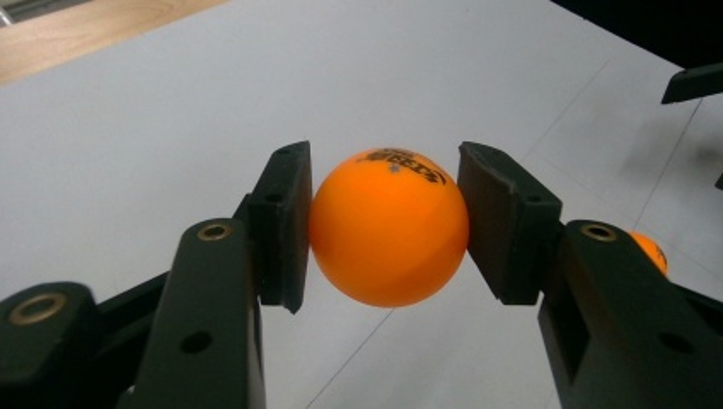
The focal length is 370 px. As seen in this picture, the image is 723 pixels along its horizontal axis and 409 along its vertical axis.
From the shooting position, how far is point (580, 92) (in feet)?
1.17

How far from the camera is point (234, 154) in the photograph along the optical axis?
0.827 ft

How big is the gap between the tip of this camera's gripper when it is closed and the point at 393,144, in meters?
0.18

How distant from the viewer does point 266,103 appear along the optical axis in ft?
0.93

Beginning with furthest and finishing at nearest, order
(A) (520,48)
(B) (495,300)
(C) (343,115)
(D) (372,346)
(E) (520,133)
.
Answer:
(A) (520,48), (E) (520,133), (C) (343,115), (B) (495,300), (D) (372,346)

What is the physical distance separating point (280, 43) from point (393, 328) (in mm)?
259

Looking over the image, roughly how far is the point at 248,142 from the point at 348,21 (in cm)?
18.2

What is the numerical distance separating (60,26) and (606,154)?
49.2 centimetres

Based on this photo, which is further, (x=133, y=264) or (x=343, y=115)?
(x=343, y=115)

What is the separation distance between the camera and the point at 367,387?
0.19 m

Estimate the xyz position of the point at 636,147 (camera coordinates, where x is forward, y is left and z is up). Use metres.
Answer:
(0.323, -0.242, 0.051)

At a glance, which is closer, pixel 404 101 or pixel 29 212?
pixel 29 212

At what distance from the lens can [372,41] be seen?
34.8 centimetres

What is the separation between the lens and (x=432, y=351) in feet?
0.66

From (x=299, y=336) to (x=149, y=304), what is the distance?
12.9 centimetres

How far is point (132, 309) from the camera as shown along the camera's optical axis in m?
0.07

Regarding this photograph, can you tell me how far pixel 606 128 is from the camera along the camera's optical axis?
13.04 inches

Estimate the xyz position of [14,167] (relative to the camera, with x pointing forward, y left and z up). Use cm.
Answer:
(22.2, 21.0, 2.2)

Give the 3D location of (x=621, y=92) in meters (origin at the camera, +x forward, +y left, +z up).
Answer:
(0.367, -0.260, 0.112)

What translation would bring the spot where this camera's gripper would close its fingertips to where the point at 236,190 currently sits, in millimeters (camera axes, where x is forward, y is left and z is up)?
(129, 85, 5)

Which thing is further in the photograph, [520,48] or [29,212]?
[520,48]

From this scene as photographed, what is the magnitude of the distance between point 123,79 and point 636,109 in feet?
1.48

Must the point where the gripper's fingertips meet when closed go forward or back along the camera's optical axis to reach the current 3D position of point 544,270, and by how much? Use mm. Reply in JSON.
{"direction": "back", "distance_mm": 23}

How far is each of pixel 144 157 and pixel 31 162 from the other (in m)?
0.06

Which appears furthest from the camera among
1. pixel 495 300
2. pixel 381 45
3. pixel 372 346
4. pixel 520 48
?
pixel 520 48

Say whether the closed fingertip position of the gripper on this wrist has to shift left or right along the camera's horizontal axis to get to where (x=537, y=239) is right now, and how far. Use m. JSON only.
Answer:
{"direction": "right", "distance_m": 0.035}

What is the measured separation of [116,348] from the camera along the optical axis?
0.212 feet
